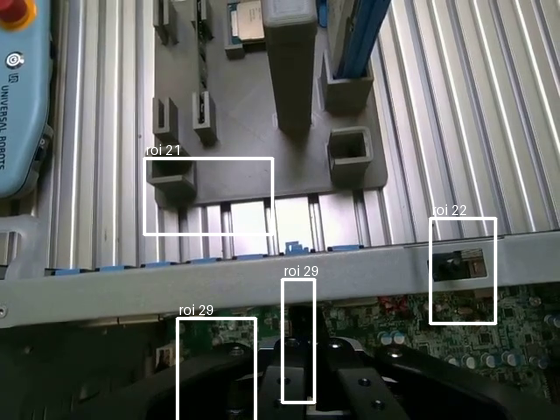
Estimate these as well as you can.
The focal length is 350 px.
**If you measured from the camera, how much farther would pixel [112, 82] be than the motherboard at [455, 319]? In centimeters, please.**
9.0 centimeters.

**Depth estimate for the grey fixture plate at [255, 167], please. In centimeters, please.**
30.9 centimeters.

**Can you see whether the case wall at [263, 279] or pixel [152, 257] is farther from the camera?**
Pixel [152, 257].

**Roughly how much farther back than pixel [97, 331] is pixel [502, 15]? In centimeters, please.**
14.6 centimeters.

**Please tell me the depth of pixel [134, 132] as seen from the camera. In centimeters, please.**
33.0 centimeters.

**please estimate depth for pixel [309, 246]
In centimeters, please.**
29.7 centimeters.

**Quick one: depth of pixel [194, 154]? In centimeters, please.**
31.4 centimeters.

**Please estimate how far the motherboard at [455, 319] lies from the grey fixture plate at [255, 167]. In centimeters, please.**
20.2 centimeters.

